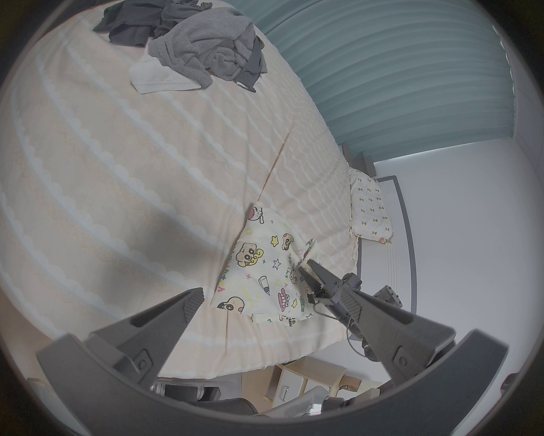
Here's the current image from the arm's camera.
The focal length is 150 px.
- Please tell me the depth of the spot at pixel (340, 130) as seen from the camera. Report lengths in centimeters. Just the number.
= 128.0
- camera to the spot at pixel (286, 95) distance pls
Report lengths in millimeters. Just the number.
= 544
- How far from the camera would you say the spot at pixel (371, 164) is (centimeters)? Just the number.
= 139.9
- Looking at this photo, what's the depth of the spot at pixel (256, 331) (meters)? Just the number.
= 0.260
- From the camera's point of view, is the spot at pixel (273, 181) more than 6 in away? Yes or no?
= Yes
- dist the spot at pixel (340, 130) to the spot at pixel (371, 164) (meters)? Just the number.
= 0.528
